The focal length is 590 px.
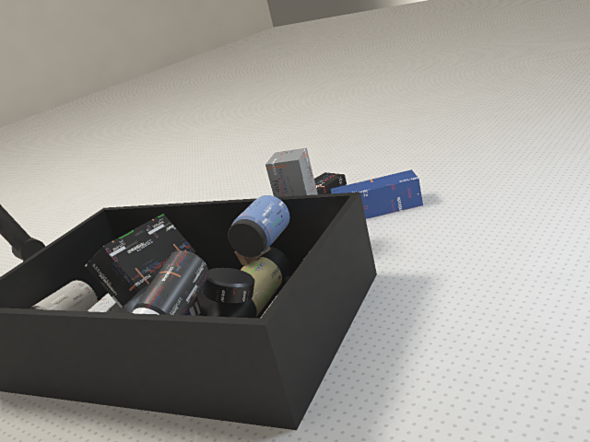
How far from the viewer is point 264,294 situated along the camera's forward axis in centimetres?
105.5

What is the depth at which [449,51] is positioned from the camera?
292.6cm

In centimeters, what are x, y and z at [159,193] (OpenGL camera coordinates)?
(-43.2, 8.6, -189.0)

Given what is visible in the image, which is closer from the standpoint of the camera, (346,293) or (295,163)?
(346,293)

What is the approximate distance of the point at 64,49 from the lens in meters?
4.485

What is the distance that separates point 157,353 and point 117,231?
0.545 m

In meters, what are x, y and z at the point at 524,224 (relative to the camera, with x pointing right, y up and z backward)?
(0.448, -0.006, -1.162)

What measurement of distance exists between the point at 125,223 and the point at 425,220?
2.124 feet

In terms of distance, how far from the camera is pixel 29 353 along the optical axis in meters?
0.956

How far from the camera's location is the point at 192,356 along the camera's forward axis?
805 millimetres

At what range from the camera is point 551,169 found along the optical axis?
1.364 metres

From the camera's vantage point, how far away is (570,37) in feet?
8.477

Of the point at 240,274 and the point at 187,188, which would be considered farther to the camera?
the point at 187,188

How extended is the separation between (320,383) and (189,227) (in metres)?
0.494

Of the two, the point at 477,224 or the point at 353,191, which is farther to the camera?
the point at 353,191

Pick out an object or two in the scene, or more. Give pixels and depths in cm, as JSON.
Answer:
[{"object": "box", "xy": [136, 259], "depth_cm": 98.1}, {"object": "jar", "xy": [258, 226], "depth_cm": 100.0}]

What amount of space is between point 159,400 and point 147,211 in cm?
48.2

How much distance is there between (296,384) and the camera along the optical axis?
0.796 meters
